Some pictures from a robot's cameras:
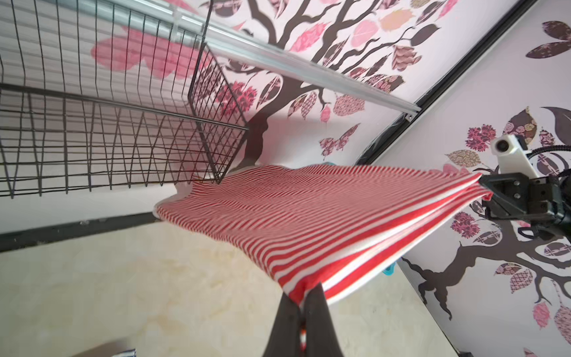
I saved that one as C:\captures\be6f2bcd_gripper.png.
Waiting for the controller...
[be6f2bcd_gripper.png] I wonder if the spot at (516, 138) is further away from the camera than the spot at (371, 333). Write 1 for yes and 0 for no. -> 0
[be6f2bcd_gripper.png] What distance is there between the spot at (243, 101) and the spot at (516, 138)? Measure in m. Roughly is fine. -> 0.52
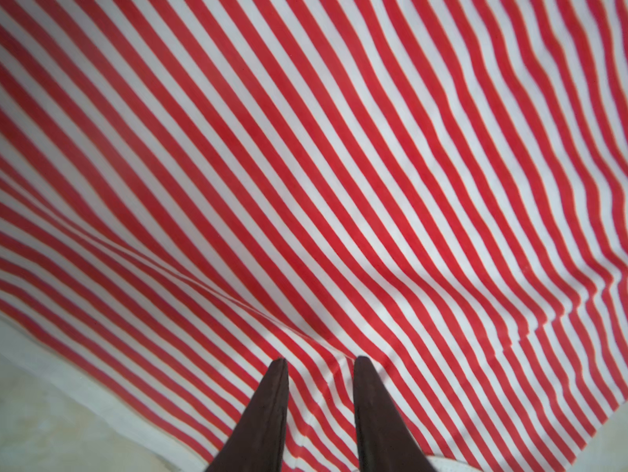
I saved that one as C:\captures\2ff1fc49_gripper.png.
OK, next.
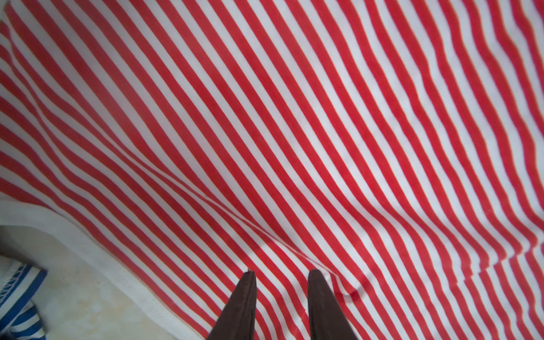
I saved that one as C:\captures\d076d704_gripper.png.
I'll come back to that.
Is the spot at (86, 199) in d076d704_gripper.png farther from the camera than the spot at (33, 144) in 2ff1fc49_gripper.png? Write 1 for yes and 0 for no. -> 1
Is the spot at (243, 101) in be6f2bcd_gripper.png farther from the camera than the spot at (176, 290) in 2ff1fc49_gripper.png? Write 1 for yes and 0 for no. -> 1
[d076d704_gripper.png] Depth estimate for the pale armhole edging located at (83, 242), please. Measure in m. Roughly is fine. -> 0.13
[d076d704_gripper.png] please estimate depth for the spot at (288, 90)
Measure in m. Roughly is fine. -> 0.11
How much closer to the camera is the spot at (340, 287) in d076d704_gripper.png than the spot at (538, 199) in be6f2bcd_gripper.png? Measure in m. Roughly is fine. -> 0.21
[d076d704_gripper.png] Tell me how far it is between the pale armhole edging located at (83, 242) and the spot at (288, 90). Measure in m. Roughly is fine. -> 0.15
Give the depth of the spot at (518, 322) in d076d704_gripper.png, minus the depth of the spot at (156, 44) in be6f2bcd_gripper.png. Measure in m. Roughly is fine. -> -0.15
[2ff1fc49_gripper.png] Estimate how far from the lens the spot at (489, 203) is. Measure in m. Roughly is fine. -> 0.12
